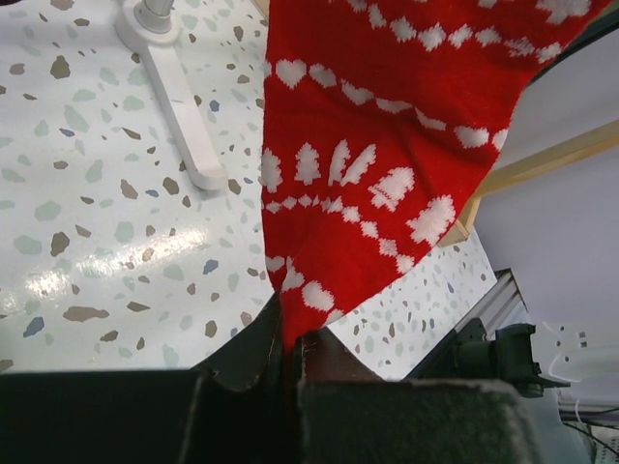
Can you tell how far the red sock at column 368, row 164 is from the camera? 10.8 cm
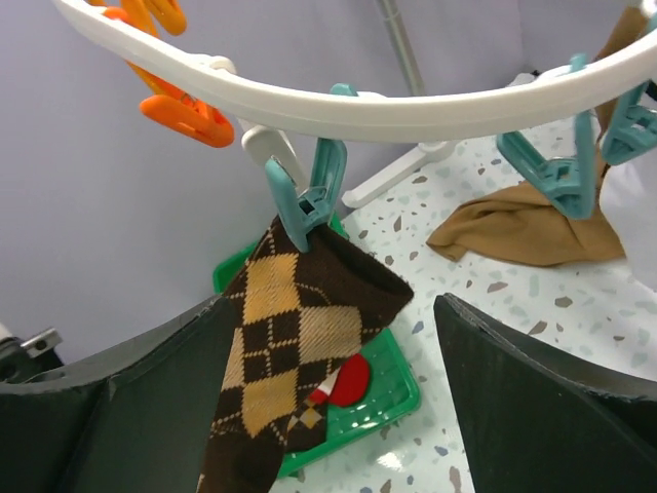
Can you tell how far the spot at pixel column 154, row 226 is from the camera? 62.4 cm
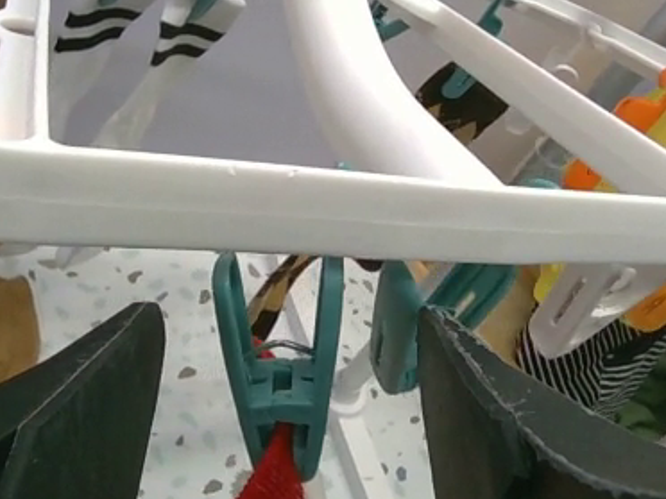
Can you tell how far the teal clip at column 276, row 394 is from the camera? 15.8 cm
